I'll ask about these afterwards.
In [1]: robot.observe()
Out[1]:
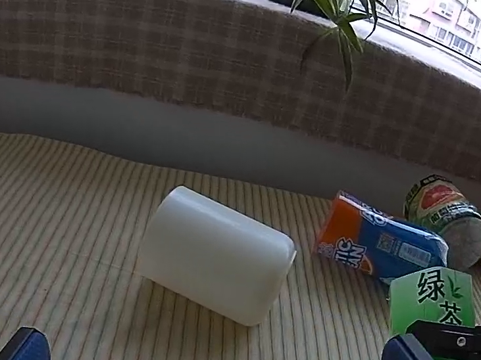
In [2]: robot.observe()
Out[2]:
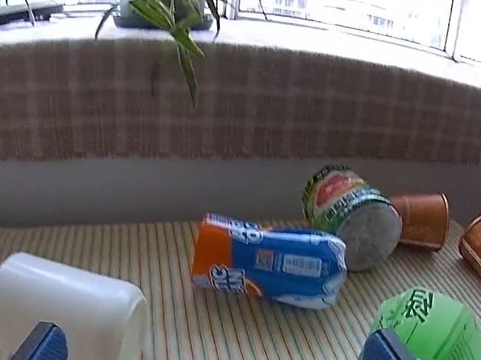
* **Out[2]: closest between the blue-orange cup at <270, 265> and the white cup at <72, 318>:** The white cup.
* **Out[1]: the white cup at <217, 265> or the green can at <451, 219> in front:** The white cup.
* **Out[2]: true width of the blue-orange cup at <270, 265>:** 2 inches.
